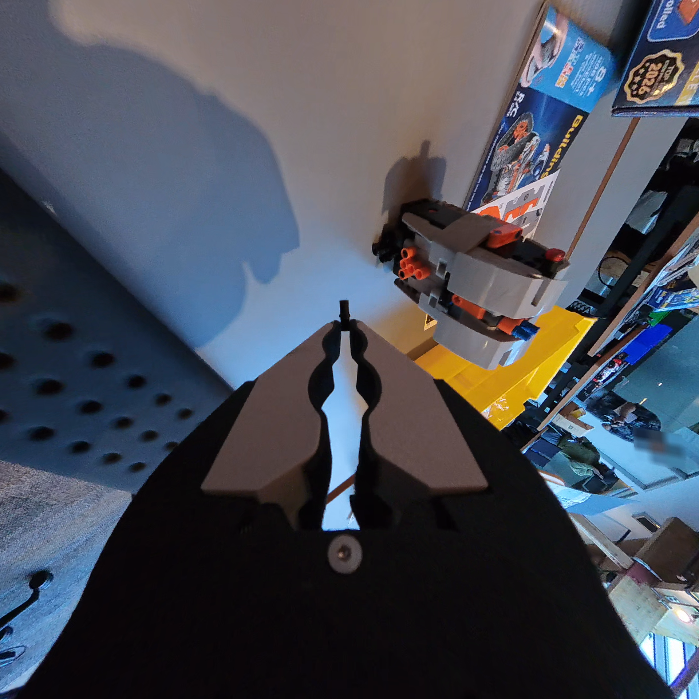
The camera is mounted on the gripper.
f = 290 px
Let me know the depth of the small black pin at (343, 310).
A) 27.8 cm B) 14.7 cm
B)
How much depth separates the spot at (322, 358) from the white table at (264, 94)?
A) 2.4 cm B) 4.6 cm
A)
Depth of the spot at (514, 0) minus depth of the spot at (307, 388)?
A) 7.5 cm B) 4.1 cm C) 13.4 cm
A)
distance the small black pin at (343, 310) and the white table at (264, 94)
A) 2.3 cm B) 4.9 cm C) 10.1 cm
C)
